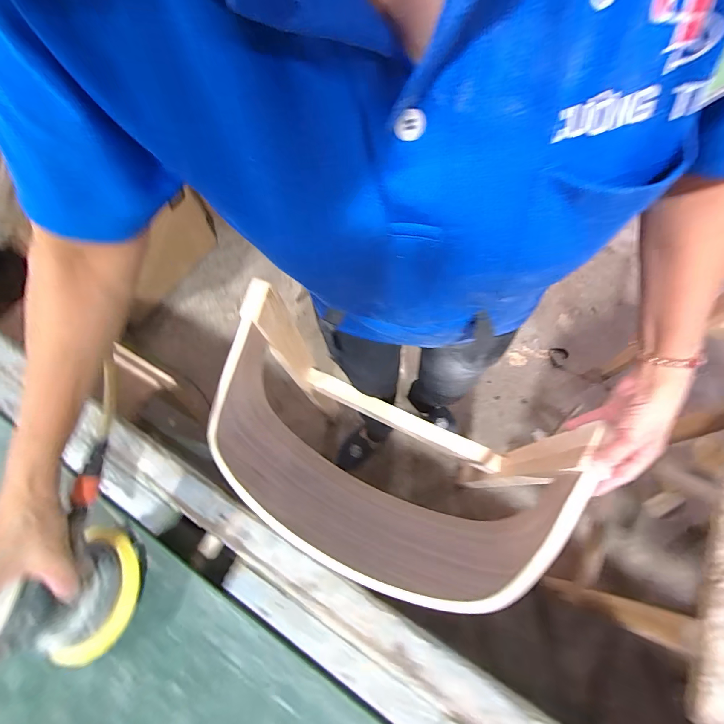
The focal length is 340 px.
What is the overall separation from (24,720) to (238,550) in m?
0.234

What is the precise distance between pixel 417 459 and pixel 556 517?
72.3cm

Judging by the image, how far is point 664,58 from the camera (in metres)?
0.124

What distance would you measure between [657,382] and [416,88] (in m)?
0.367

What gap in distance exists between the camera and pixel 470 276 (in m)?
0.206

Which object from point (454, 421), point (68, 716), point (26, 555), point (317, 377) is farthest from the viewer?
point (454, 421)

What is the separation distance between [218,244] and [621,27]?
1.584 meters

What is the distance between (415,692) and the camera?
1.077ft

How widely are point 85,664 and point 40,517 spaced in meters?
0.175

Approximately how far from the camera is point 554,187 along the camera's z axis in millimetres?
149

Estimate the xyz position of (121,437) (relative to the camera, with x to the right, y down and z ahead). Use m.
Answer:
(-0.318, 0.100, 0.444)

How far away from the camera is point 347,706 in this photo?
1.058 ft

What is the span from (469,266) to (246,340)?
38.1 centimetres

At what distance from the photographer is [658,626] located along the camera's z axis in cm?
57.2

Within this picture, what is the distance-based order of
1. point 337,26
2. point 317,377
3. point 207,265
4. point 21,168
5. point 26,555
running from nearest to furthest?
point 337,26
point 21,168
point 26,555
point 317,377
point 207,265

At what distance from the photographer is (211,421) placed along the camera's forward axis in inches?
17.97

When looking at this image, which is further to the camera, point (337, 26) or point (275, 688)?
point (275, 688)

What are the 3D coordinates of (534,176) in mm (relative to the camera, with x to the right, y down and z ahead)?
(76, -82, 148)

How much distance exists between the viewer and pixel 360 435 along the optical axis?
108.1cm

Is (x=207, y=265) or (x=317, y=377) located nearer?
(x=317, y=377)

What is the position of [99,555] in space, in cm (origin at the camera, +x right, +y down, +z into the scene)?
(-27.3, 20.1, 34.8)

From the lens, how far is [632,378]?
358 mm

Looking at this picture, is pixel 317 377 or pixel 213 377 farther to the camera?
pixel 213 377
